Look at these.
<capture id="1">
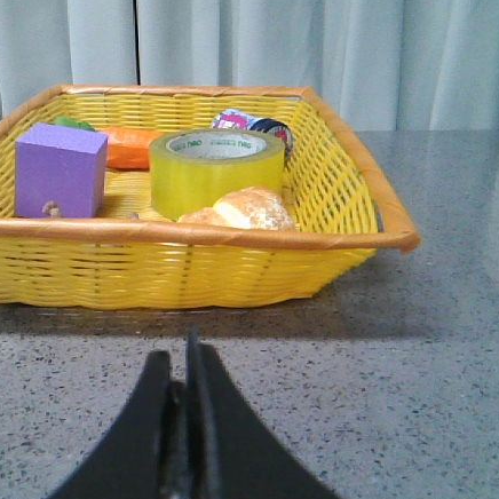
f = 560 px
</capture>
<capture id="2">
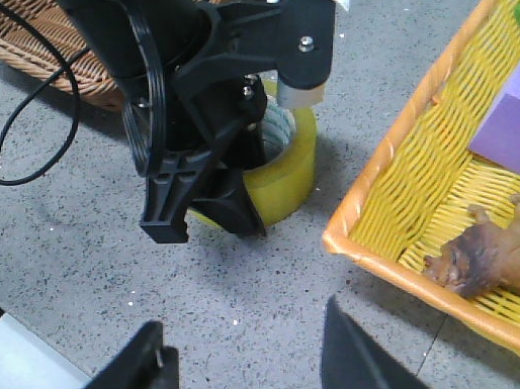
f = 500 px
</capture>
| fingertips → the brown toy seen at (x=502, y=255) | 227mm |
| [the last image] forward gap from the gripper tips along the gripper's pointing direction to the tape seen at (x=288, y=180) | 224mm |
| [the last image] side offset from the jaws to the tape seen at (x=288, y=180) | 30mm right |
